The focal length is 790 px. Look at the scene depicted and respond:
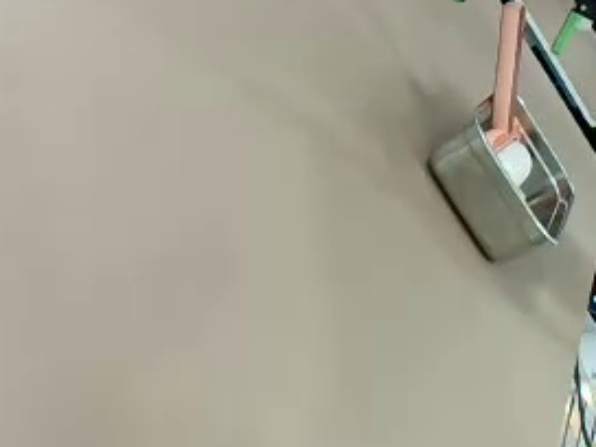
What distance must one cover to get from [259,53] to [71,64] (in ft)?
0.552

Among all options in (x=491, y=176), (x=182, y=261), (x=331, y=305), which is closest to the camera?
(x=182, y=261)

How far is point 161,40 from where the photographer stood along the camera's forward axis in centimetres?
42.7

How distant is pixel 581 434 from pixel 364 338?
0.672 meters

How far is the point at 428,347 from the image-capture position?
0.487 metres

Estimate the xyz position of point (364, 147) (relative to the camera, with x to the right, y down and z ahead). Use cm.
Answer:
(4.6, -5.3, 55.5)

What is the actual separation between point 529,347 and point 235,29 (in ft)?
1.095

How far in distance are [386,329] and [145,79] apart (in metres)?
0.197

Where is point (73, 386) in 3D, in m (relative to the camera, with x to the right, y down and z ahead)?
(-0.083, 0.058, 0.279)

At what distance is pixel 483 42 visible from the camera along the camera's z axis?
96.7 cm

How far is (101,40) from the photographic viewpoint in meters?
0.388

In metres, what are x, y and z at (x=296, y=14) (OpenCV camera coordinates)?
(-0.004, -0.155, 0.580)

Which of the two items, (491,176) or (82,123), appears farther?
(491,176)

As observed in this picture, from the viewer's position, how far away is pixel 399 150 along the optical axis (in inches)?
23.70

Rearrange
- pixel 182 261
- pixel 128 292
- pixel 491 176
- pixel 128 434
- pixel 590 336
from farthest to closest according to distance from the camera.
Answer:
pixel 590 336, pixel 491 176, pixel 182 261, pixel 128 292, pixel 128 434

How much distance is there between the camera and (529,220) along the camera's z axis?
0.590 m

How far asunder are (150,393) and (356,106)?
33.3 cm

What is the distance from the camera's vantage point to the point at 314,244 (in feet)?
1.464

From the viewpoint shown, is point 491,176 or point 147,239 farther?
point 491,176

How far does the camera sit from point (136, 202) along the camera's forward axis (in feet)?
1.162

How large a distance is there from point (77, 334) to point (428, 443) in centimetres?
22.4

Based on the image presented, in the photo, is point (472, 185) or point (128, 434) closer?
point (128, 434)

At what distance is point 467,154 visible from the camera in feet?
1.957
